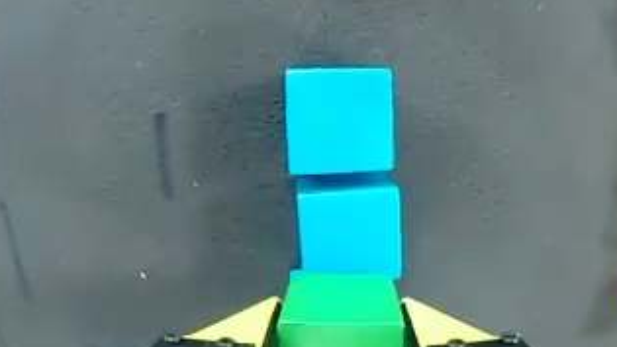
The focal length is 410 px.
[INFO] the green cube at <341, 324> camera distance: 8.8 cm
[INFO] the blue cube at <341, 108> physical width: 3.0 cm
